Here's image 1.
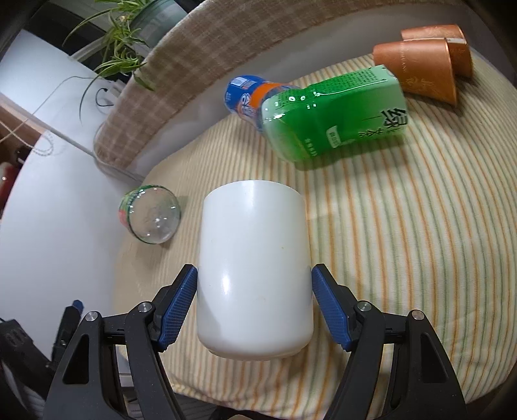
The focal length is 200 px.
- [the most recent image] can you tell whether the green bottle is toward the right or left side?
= right
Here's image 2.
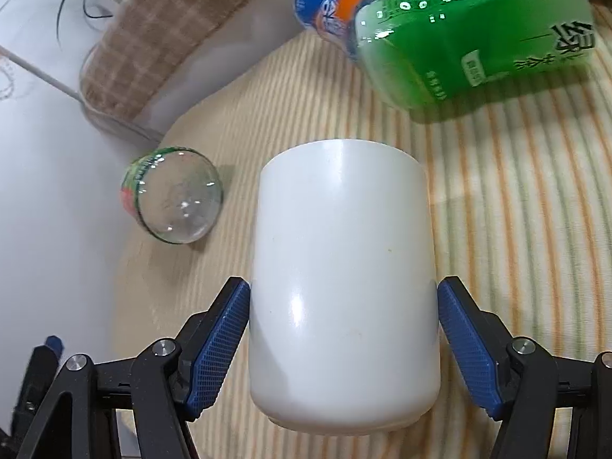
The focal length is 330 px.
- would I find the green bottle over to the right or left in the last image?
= right
